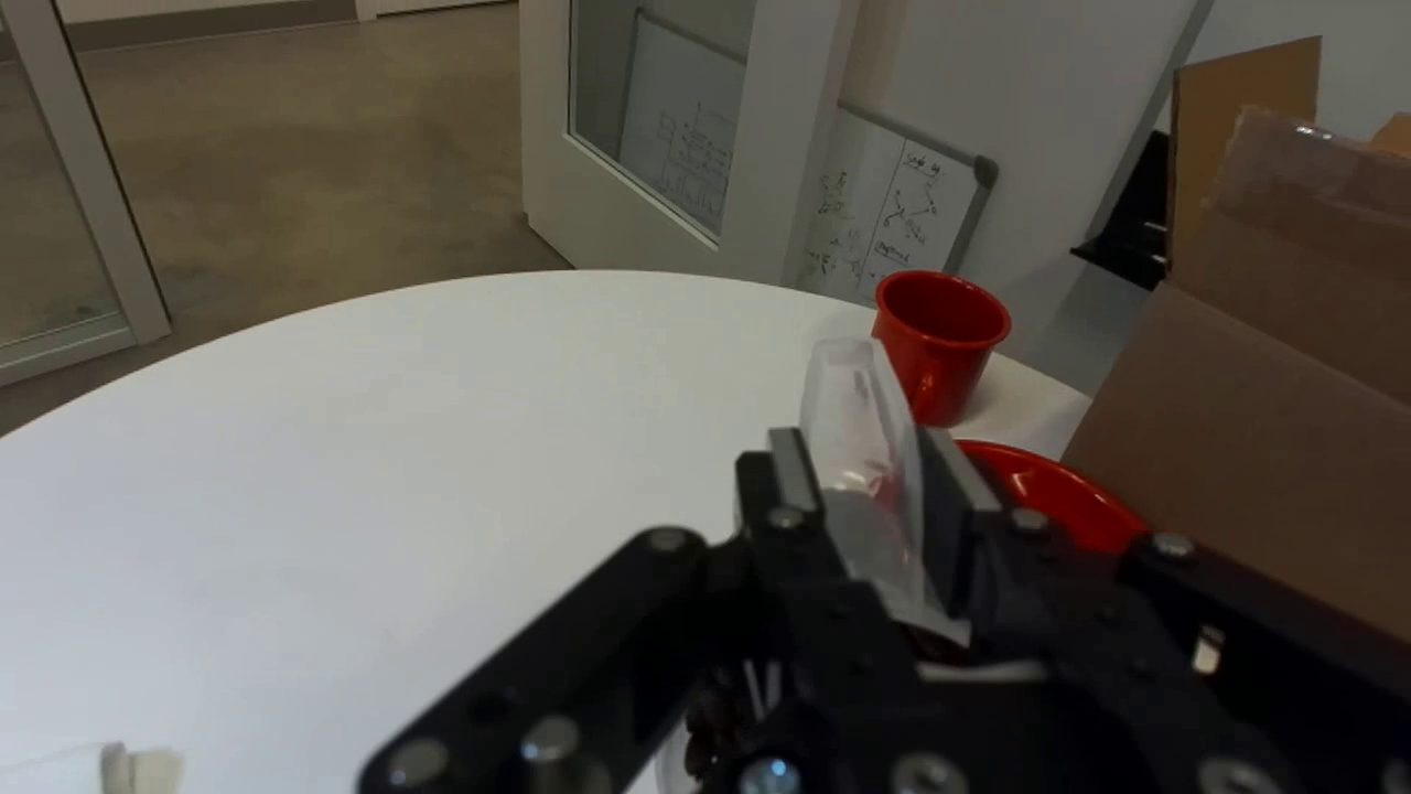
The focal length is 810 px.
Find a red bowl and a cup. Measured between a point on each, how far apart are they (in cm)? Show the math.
Red bowl: pixel (1045, 489), depth ≈ 46.9 cm
Cup: pixel (943, 360), depth ≈ 50.7 cm
Difference in the image plane ≈ 9.1 cm
Depth difference = 50.7 - 46.9 = 3.8 cm
Distance = √(difference in the image plane² + depth difference²) = √(9.1² + 3.8²) = 9.9 cm
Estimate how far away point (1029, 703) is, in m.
0.093
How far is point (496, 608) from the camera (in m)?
0.426
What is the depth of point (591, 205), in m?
1.845
